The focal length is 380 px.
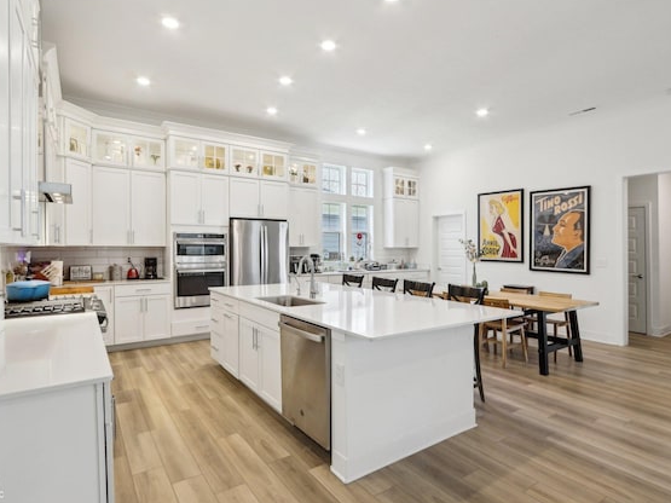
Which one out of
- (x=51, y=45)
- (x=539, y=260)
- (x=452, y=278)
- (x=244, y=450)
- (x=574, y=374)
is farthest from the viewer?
(x=452, y=278)

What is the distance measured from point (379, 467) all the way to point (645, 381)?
10.3ft

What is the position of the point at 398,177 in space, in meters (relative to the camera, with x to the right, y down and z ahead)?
(1.26, -1.49, 7.67)

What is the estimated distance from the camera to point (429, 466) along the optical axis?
2332 mm

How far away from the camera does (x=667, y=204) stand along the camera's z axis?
5.98m

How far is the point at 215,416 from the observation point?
2994 millimetres

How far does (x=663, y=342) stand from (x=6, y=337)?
706cm

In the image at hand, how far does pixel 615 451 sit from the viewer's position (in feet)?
8.14

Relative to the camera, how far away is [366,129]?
19.9 feet

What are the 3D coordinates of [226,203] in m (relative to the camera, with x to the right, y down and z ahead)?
(-1.56, -0.69, 5.50)

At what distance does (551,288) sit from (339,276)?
10.9ft

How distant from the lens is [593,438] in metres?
2.65

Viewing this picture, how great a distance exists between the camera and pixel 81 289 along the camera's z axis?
399cm

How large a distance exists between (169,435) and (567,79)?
5121 millimetres

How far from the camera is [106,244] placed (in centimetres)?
484

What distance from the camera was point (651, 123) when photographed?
4861 millimetres

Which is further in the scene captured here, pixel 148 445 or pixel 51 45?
pixel 51 45

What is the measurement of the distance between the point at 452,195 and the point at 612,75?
340cm

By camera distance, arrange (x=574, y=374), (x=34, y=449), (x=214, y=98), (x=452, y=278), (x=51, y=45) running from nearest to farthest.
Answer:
(x=34, y=449) → (x=51, y=45) → (x=574, y=374) → (x=214, y=98) → (x=452, y=278)

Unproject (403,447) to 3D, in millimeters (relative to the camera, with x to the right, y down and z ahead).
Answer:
(425, 1232, 2409)

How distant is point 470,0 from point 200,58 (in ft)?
8.19

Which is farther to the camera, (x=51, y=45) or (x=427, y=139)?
(x=427, y=139)
